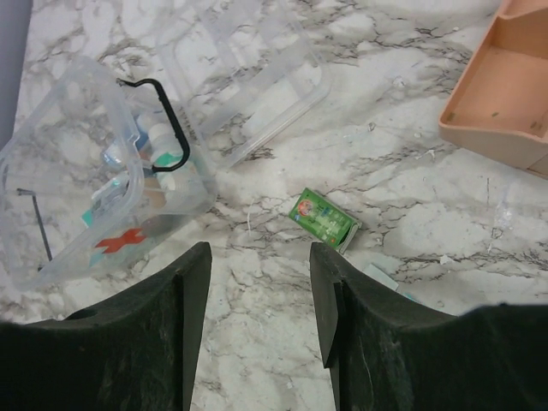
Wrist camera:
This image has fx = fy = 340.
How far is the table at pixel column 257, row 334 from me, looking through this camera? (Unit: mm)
356 mm.
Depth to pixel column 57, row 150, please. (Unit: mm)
540 mm.
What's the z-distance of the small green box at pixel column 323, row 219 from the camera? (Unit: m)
0.306 m.
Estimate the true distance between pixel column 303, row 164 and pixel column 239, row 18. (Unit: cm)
19.5 cm.
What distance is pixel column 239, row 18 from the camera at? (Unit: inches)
15.3 in.
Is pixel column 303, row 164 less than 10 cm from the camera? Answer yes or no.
No.
